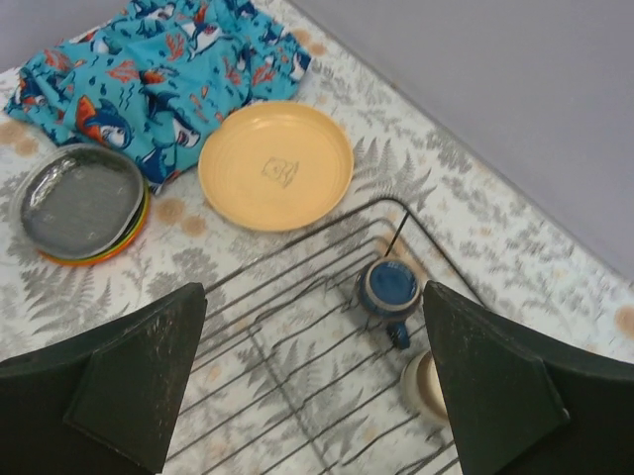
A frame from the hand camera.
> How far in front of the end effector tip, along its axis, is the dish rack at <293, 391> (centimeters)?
6.4 cm
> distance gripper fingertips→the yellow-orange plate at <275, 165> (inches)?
15.7 in
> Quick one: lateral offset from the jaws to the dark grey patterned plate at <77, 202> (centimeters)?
29.7 cm left
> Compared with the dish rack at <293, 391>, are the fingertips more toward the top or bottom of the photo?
top
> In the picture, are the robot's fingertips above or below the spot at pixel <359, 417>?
above
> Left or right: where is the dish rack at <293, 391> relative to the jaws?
left
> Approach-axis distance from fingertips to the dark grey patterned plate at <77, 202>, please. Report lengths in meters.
0.263 m
